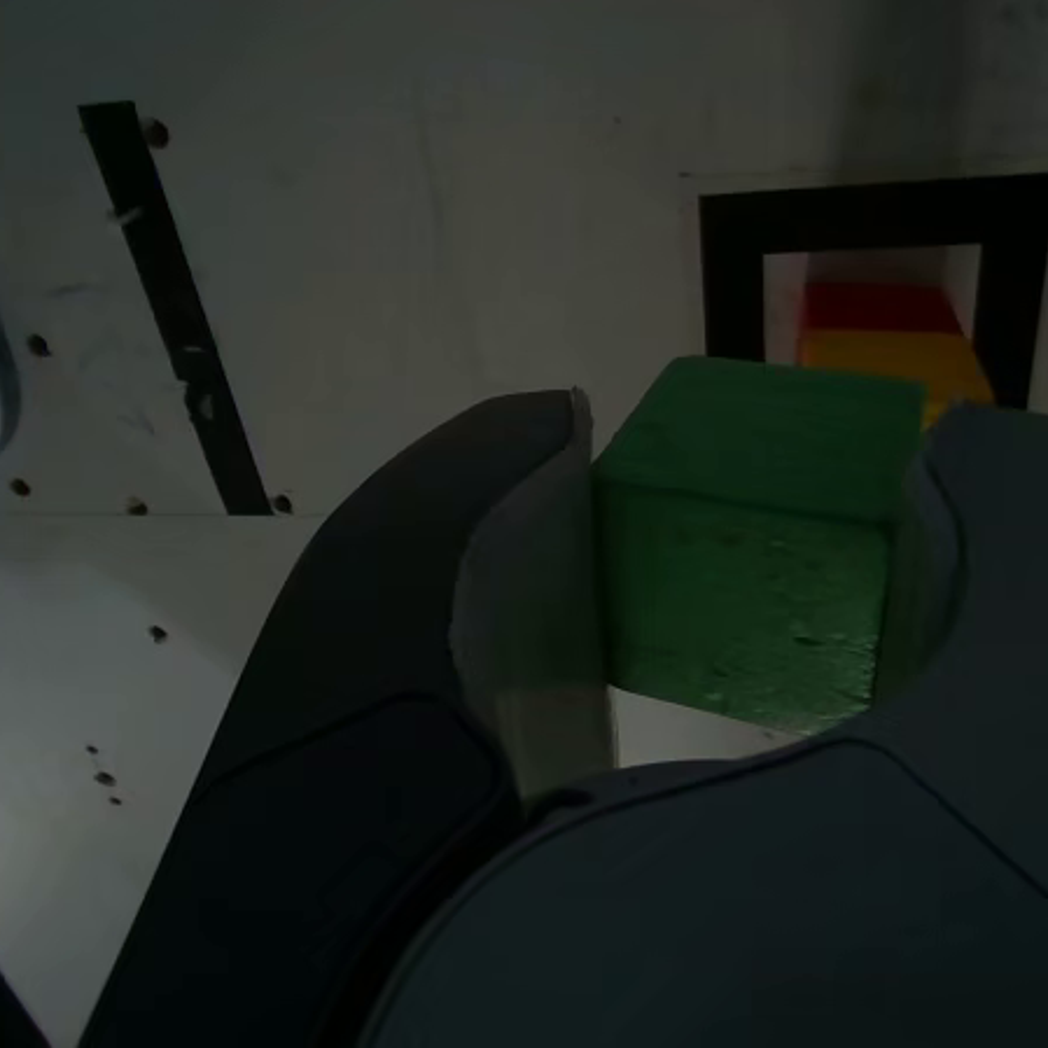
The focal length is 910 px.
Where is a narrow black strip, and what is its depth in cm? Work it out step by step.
Pixel: (113, 124)
Opposite edges: (103, 103), (255, 515)
Apparent size = √((255 - 103)² + (515 - 103)²) = 439 px
Actual size ≈ 15.0 cm
Depth = focal length · actual size / apparent size = 910 · 15.0 / 439 = 31.1 cm
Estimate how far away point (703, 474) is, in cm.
11.0
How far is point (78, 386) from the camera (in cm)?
33.7
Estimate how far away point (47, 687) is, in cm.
43.0
